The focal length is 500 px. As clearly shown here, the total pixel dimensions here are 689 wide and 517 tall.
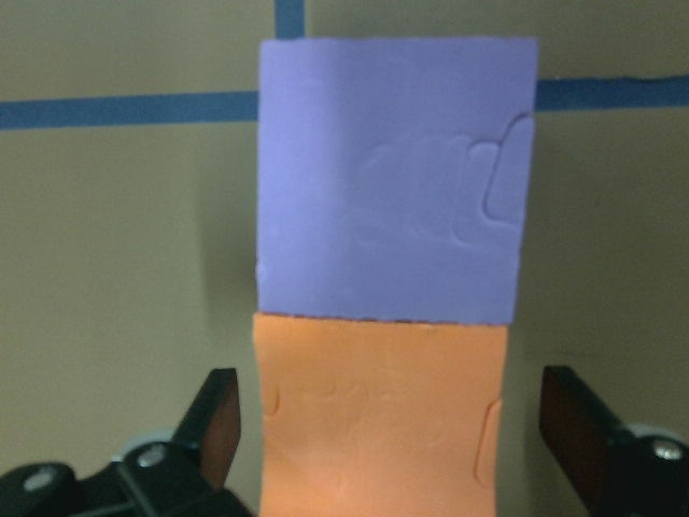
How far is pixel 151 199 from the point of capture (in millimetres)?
174

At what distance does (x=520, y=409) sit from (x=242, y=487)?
10.8 cm

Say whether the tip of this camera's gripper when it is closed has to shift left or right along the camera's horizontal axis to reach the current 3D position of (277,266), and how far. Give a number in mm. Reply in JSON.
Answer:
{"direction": "left", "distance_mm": 28}

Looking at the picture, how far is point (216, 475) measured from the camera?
4.76 inches

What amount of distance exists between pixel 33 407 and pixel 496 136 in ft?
0.65

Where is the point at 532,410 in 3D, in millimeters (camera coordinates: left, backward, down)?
(-63, -176, 54)

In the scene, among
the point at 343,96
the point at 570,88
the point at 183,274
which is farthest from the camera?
the point at 183,274

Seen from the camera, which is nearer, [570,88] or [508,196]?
[508,196]

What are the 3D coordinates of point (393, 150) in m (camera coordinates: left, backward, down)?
(-0.008, -0.103, -0.022)

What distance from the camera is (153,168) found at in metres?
0.17

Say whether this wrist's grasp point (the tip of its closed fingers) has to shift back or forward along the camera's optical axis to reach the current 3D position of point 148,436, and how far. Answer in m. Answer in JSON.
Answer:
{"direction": "forward", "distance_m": 0.029}

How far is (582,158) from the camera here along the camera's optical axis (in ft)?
0.52

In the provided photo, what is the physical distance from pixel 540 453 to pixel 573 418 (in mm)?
66

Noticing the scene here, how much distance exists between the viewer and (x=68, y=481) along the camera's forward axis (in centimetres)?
9.3

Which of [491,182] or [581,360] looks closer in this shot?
[491,182]

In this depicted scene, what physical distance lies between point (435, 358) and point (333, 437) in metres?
0.03

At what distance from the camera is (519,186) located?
0.338ft

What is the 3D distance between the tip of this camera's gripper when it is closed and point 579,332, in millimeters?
67

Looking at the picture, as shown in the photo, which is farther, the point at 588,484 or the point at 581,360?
the point at 581,360

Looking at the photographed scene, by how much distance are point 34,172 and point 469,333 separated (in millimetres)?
160

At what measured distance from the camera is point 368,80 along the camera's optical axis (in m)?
0.10

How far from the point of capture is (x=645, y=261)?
0.537 feet

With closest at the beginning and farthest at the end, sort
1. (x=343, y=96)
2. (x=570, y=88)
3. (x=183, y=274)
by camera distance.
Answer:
(x=343, y=96)
(x=570, y=88)
(x=183, y=274)

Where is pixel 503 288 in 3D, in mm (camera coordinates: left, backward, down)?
(-32, -107, 7)

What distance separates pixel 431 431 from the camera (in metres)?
0.12

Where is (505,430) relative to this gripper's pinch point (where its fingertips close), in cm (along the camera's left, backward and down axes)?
(-4.3, -1.9, 2.3)

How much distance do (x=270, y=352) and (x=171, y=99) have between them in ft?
0.33
